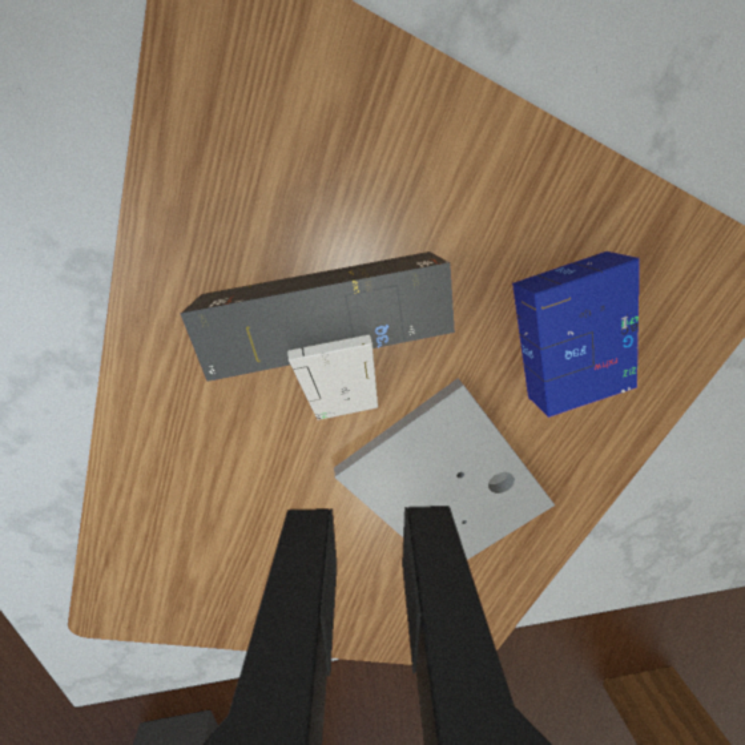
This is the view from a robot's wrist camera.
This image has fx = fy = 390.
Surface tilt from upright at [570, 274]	1 deg
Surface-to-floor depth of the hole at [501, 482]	0.010 metres
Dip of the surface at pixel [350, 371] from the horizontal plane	36 deg
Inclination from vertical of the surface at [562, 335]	90 deg
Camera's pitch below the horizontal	63 deg
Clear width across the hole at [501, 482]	0.021 metres
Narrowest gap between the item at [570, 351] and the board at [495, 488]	0.030 metres
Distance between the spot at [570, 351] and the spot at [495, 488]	0.126 metres
